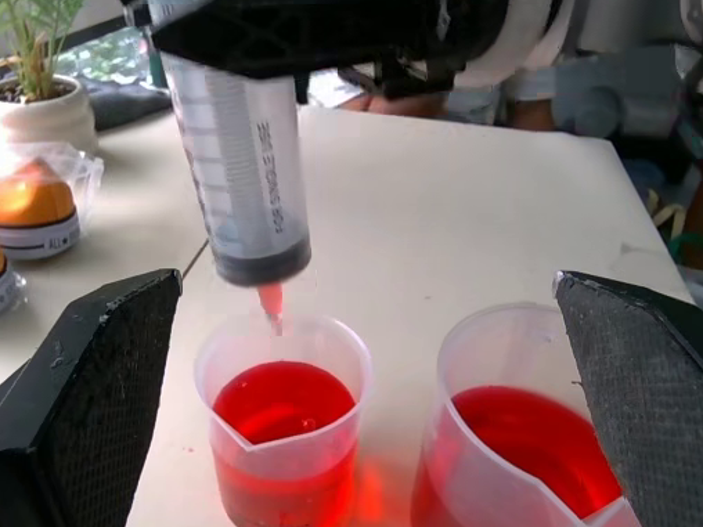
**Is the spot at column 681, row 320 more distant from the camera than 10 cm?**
no

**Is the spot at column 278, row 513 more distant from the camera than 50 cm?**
no

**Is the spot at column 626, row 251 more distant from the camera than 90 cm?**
no

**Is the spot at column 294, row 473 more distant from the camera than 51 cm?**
no

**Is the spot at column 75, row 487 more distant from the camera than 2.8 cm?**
yes

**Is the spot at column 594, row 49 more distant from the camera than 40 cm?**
no

